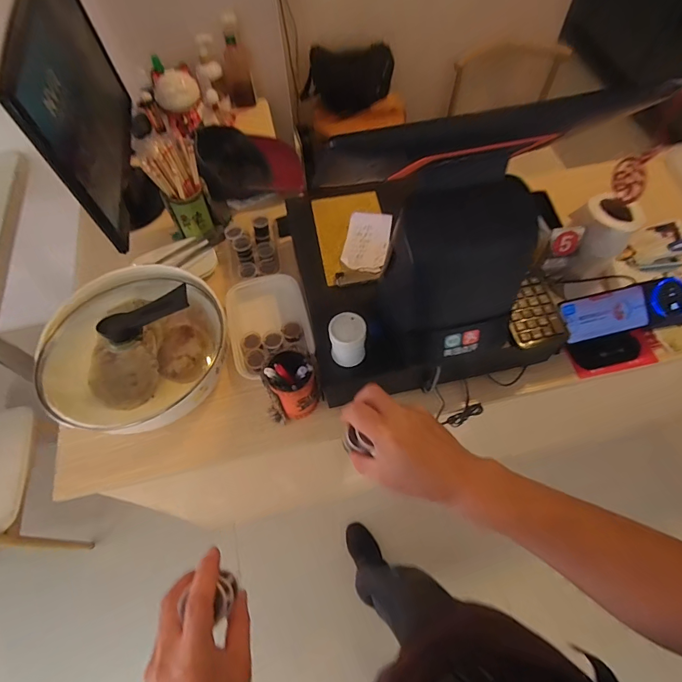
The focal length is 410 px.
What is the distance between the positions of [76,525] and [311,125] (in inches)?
57.43

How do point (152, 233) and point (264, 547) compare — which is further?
point (264, 547)

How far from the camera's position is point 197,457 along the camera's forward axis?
1.04 m

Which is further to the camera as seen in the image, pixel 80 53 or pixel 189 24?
pixel 189 24

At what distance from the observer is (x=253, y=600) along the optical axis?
3.863 ft

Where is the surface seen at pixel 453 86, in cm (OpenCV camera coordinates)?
(37.6, -84.6, 141.6)

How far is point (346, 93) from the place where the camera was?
1196mm

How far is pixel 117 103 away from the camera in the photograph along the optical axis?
913 millimetres

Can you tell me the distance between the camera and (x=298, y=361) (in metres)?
0.66

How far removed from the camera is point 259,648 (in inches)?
44.24

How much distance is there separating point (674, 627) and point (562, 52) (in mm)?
1569

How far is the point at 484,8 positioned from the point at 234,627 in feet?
5.27

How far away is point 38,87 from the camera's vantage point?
2.035 ft

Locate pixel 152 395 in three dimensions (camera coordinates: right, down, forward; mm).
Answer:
(-336, 98, 731)

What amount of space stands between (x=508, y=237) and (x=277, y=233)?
0.51m

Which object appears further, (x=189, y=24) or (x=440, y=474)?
(x=189, y=24)

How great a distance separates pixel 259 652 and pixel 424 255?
1171 millimetres

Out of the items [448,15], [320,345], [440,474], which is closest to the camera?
[440,474]

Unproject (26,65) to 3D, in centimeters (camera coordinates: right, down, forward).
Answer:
(-44.8, -39.1, 60.0)

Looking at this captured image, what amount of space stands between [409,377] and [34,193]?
1.39 m

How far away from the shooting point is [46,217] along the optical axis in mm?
1383

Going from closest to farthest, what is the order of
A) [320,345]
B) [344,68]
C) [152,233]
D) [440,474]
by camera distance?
1. [440,474]
2. [320,345]
3. [152,233]
4. [344,68]

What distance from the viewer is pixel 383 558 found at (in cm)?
124.2
